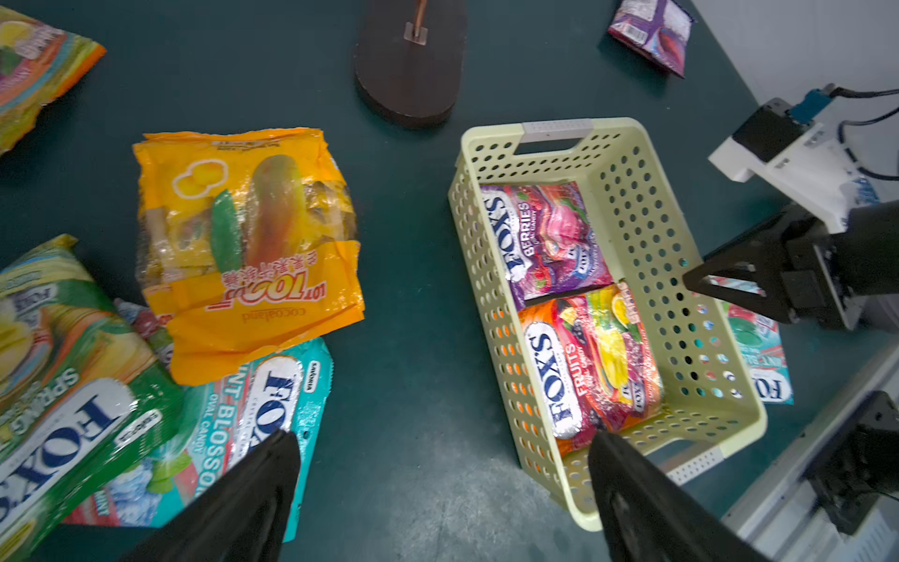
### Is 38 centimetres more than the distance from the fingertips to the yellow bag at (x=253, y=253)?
Yep

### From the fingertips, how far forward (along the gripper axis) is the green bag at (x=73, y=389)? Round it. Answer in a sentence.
The approach-axis offset between the TCP and the green bag at (x=73, y=389) is 8 centimetres.

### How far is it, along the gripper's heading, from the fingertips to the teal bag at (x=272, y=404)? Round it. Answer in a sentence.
Along where the gripper points, the separation between its tips and the teal bag at (x=272, y=404) is 10 centimetres.

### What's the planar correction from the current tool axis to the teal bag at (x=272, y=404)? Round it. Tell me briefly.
Move 13 centimetres left and 10 centimetres down.

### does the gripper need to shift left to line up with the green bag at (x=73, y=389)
Yep

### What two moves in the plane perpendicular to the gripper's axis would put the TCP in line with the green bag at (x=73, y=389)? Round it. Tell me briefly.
Shift 23 centimetres left and 6 centimetres down.

